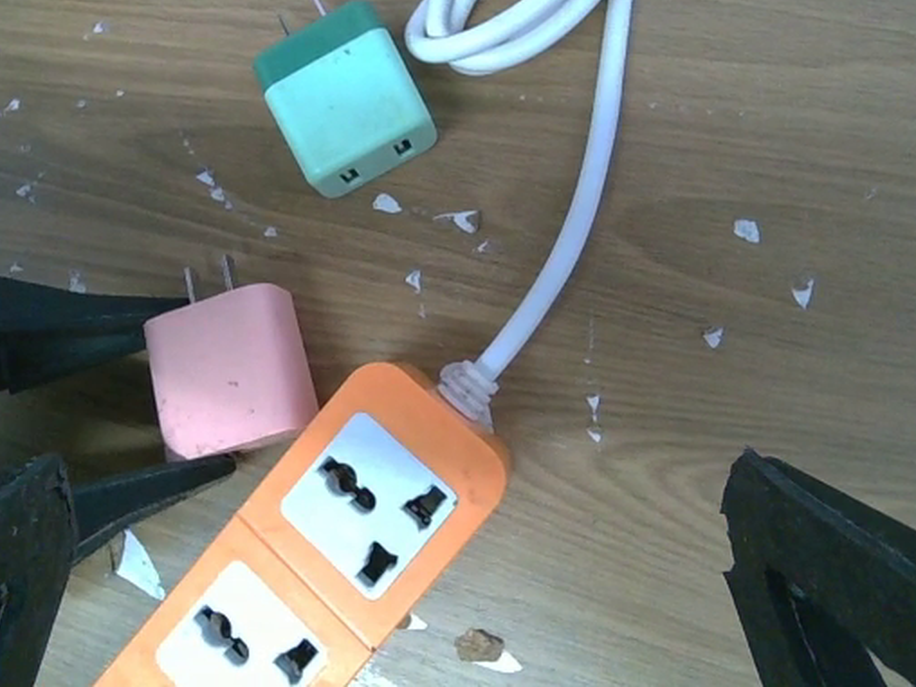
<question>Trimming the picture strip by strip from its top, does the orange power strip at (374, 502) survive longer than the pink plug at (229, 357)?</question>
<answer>yes</answer>
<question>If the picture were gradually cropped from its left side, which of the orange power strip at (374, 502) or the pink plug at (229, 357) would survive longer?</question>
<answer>the orange power strip</answer>
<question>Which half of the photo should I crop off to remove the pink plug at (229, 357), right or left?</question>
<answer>left</answer>
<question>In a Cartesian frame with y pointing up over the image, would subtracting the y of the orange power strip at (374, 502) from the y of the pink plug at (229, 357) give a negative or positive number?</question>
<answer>positive</answer>
